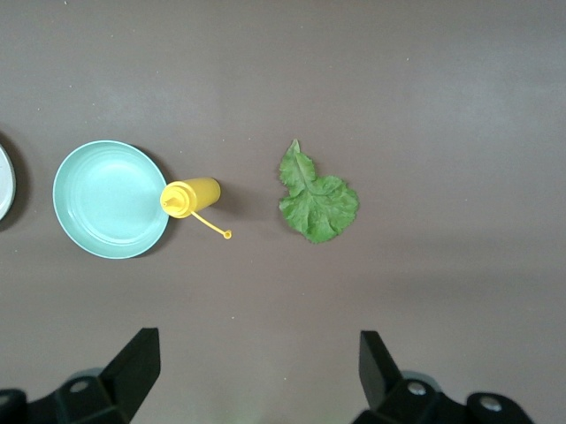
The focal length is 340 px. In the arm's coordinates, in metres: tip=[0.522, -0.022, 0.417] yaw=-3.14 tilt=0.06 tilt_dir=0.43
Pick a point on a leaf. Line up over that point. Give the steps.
Leaf: at (319, 208)
Going straight down, the gripper lands at: (289, 215)
Offset right in the picture: about 0.050 m
Offset up in the picture: about 0.011 m
Picture right, in the arm's axes = (cos(yaw), sin(yaw)) = (cos(-3.14), sin(-3.14)) = (-1.000, -0.002)
Picture up, in the arm's axes = (-sin(yaw), cos(yaw)) = (0.002, -1.000)
Move = offset right * picture right + offset up * picture up = 0.050 * (-1.000, -0.002) + 0.011 * (0.002, -1.000) = (-0.050, -0.011) m
Goal = tip + move = (0.522, -0.022) + (-0.050, -0.011) = (0.472, -0.033) m
Distance to move = sqrt((-0.050)^2 + (-0.011)^2) = 0.051 m
Lined up to begin with (within 0.02 m)? 0.051 >= 0.02, so no
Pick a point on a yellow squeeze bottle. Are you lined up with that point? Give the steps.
Yellow squeeze bottle: at (183, 198)
Going straight down, the gripper lands at: (289, 215)
Offset right in the picture: about -0.127 m
Offset up in the picture: about 0.042 m
Picture right, in the arm's axes = (cos(yaw), sin(yaw)) = (cos(-3.14), sin(-3.14)) = (-1.000, -0.002)
Picture up, in the arm's axes = (-sin(yaw), cos(yaw)) = (0.002, -1.000)
Move = offset right * picture right + offset up * picture up = -0.127 * (-1.000, -0.002) + 0.042 * (0.002, -1.000) = (0.127, -0.042) m
Goal = tip + move = (0.522, -0.022) + (0.127, -0.042) = (0.649, -0.064) m
Distance to move = sqrt(0.127^2 + (-0.042)^2) = 0.134 m
Lined up (within 0.02 m)? 0.134 >= 0.02, so no
